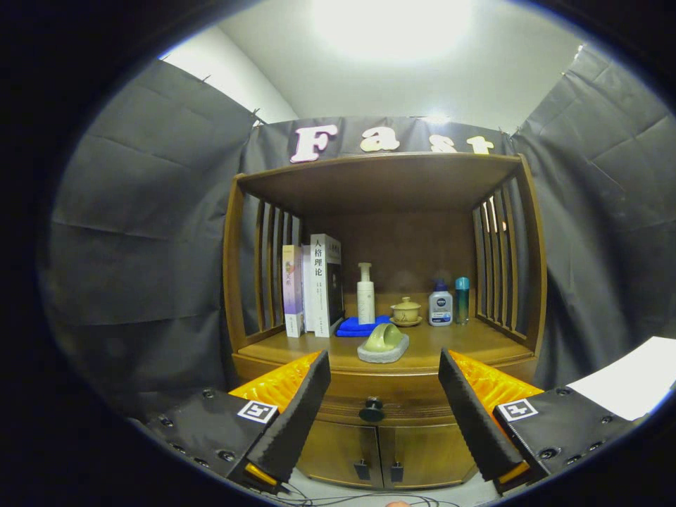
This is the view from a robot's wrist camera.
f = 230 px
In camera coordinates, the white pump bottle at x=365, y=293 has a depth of 57.8 centimeters.
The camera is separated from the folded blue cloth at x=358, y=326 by 52.0 centimeters.
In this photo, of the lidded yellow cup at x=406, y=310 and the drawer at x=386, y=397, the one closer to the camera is the drawer.
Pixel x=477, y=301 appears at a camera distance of 56.2 centimeters.
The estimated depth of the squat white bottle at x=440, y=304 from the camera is 53.4 centimeters.
